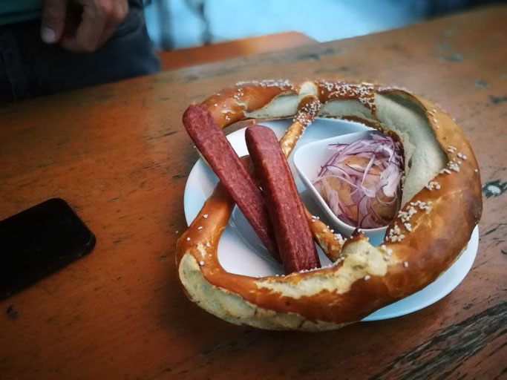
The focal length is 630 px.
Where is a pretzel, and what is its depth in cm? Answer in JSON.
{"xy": [354, 256], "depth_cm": 43.0}
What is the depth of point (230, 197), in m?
0.503
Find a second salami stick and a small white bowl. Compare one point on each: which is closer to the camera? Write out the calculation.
Second salami stick: at (282, 201), depth ≈ 48.0 cm
Small white bowl: at (312, 169), depth ≈ 55.6 cm
Comparison: 48.0 < 55.6
Answer: second salami stick
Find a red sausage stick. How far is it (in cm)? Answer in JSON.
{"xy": [229, 171], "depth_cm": 50.9}
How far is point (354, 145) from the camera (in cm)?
55.4
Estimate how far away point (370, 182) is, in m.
0.522
